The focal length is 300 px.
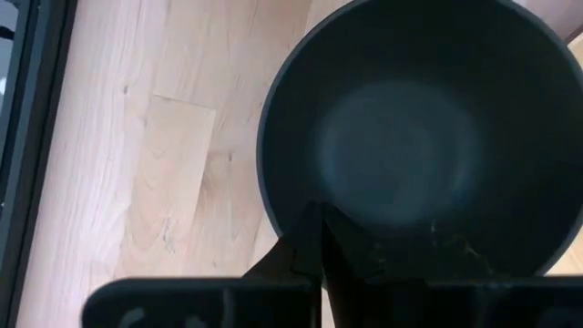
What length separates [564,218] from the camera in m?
0.134

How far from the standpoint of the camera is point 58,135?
20.9 centimetres

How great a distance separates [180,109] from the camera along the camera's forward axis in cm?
20.5

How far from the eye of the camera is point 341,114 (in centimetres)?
17.5

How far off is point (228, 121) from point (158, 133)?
0.051 meters

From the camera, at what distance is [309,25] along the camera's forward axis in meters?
0.199

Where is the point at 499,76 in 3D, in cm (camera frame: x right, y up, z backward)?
(10.3, 4.5, -14.6)

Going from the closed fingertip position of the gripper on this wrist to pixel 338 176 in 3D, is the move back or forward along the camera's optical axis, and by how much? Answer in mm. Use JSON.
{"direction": "forward", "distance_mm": 70}

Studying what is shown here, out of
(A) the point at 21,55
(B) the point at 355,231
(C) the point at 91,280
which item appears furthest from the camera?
(C) the point at 91,280

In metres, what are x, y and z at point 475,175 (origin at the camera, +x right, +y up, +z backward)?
(0.105, -0.005, -0.169)

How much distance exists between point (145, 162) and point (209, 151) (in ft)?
0.153

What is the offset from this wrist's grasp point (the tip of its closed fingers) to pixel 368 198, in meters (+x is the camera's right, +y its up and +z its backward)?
(0.036, 0.000, -0.071)

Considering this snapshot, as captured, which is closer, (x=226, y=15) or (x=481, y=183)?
(x=481, y=183)

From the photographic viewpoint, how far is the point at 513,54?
135 mm

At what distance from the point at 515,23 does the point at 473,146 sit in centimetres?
6.7

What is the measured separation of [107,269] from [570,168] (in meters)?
0.284

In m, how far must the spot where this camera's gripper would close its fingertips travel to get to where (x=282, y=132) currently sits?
0.052

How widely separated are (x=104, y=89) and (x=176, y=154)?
0.225ft

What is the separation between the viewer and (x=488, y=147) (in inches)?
6.45

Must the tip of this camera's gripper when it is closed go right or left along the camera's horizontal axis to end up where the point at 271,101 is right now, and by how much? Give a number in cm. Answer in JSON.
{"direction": "left", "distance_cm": 2.0}

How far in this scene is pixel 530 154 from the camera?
148 mm

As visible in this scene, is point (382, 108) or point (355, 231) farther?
point (382, 108)

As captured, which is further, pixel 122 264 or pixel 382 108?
pixel 122 264

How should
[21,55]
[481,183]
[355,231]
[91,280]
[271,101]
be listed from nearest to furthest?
[355,231] < [271,101] < [481,183] < [21,55] < [91,280]

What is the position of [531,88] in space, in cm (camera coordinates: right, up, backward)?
(11.3, 3.7, -13.9)

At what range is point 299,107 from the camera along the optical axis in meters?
0.150

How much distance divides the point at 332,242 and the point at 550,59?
13.0 centimetres
